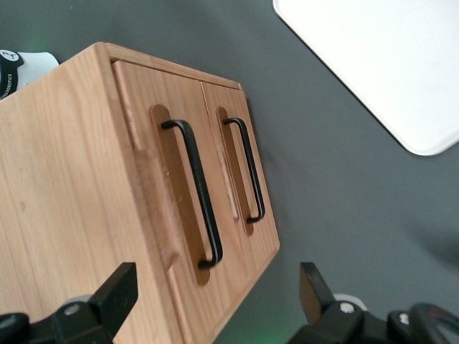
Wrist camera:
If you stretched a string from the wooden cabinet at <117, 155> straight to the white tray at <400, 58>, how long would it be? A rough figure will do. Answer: 17 inches
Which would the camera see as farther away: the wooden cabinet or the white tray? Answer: the white tray
